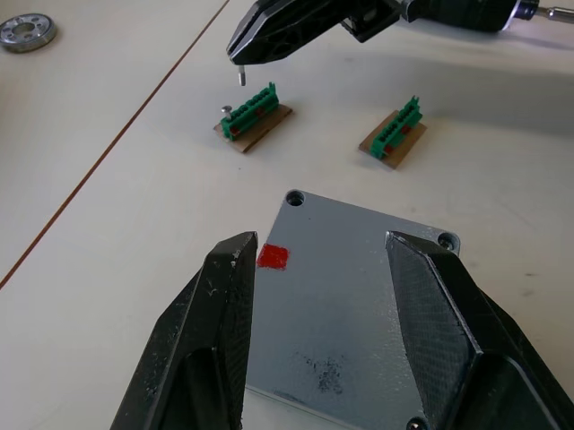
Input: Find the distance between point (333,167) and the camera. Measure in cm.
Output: 22.4 centimeters
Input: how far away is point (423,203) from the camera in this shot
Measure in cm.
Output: 20.7 centimeters
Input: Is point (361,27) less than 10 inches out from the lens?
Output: yes
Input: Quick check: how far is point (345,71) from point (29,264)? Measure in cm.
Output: 24.8 centimeters
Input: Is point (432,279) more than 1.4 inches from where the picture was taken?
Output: yes
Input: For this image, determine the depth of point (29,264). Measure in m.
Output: 0.196 meters
